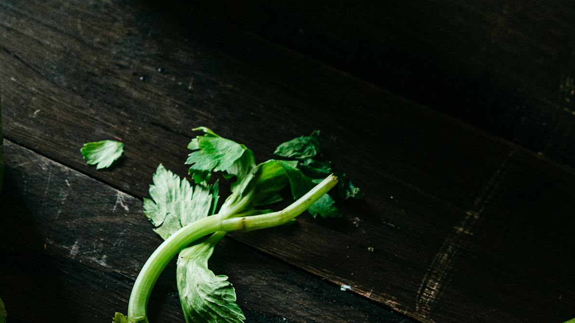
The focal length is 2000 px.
Between the pale green celery rib at (213,230) and the loose celery sprig at (194,255), the distance is 1 cm.
